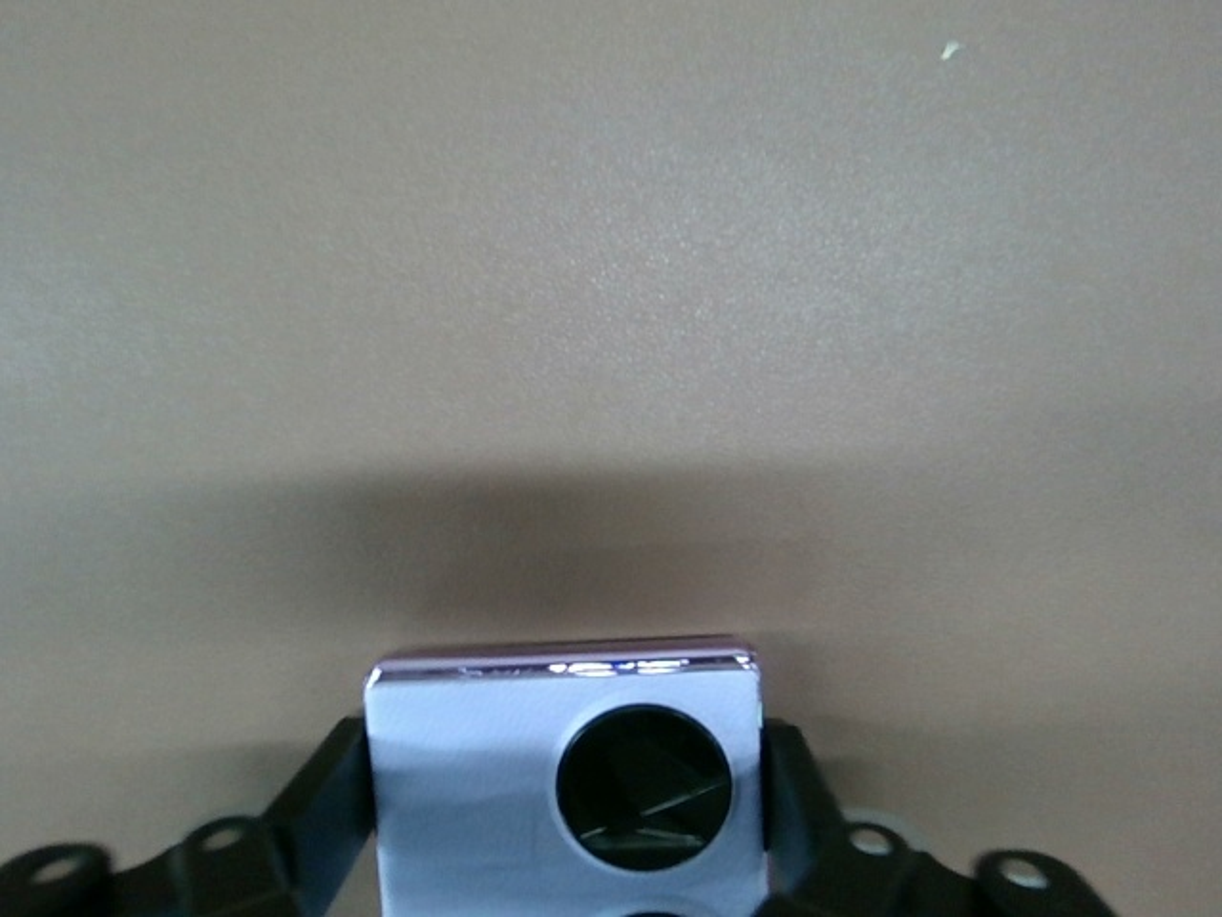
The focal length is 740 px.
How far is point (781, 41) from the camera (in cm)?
13.3
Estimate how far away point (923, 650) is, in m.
0.144
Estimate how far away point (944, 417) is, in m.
0.139
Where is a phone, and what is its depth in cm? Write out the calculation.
Pixel: (558, 778)
Edge pixels: (375, 787), (761, 775)
Span in the image = sqrt((761 - 375)^2 + (787 - 775)^2) = 386 px
Physical span: about 7.1 cm
Distance from the camera = focal length * physical span / span in the image = 740 * 7.1 / 386 = 13.6 cm
